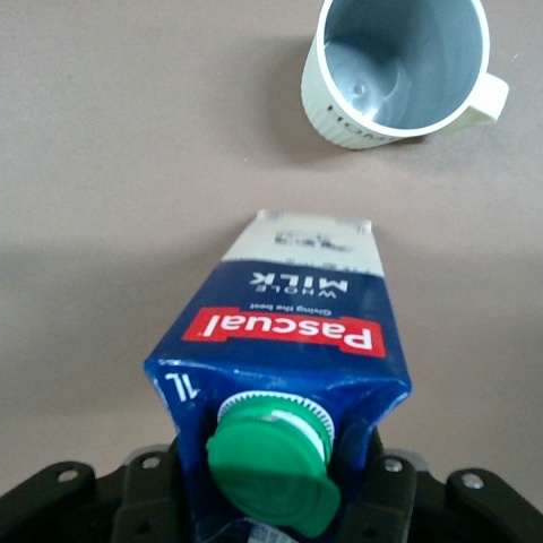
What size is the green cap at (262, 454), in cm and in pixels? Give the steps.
Physical size: about 2.9 cm
Opposite edges: (210, 437), (328, 477)
Size in pixels = sqrt((328 - 210)^2 + (477 - 437)^2) = 125 px
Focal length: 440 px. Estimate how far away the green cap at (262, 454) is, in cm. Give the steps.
Depth = focal length * physical size / size in pixels = 440 * 2.9 / 125 = 10.2 cm
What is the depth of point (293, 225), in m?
0.248
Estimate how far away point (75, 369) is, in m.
0.299
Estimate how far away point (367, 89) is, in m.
0.291
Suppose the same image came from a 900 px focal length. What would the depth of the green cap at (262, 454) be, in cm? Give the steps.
Depth = focal length * physical size / size in pixels = 900 * 2.9 / 125 = 20.9 cm
